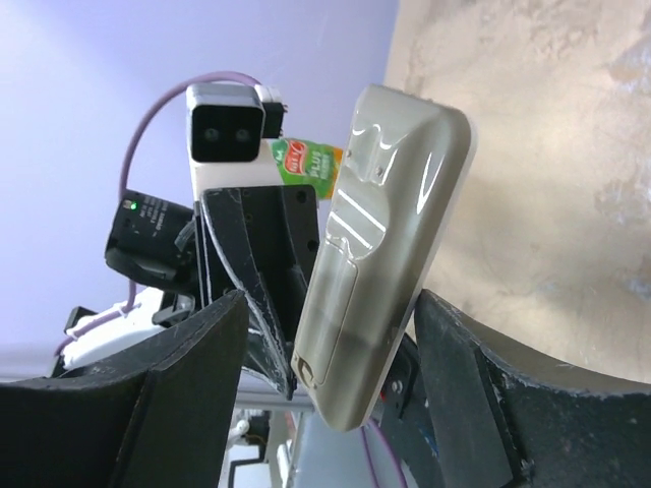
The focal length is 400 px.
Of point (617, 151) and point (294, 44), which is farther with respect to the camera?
point (294, 44)

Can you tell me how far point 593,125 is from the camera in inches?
10.02

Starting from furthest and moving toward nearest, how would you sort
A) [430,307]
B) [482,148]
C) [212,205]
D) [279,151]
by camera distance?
[279,151] > [482,148] > [212,205] > [430,307]

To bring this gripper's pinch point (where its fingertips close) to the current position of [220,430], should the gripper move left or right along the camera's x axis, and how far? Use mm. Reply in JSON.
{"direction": "left", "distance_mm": 31}

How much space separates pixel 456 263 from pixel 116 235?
29.8 centimetres

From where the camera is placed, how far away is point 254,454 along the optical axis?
6.272ft

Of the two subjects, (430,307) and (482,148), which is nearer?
(430,307)

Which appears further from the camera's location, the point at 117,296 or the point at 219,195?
the point at 117,296

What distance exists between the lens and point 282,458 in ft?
3.535

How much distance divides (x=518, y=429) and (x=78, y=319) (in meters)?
0.538

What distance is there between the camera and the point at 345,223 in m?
0.140

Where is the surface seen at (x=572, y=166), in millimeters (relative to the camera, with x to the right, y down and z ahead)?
(161, -57, 268)

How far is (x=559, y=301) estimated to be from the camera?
0.862 ft

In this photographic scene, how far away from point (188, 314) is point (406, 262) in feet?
0.895

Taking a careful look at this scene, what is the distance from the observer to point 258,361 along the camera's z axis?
208 millimetres

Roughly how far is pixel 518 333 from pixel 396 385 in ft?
0.650

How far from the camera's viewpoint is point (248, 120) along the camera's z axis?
0.234 metres

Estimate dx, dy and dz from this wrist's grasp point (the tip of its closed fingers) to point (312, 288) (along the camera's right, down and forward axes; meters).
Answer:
(-0.007, -0.003, 0.010)

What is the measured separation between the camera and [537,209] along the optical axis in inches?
11.56

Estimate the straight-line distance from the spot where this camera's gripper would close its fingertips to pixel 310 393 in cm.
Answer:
4.3

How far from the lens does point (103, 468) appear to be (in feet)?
0.200

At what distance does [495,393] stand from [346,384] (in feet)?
0.272

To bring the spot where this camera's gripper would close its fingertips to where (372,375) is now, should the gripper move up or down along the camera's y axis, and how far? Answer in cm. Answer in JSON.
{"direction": "down", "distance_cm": 2.8}

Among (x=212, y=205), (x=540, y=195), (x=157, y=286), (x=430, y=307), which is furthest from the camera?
(x=157, y=286)

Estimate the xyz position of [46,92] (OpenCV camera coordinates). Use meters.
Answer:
(-0.454, -0.250, 0.625)

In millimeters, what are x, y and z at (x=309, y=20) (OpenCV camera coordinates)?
(-40, -389, 672)

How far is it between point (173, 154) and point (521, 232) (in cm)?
58.3
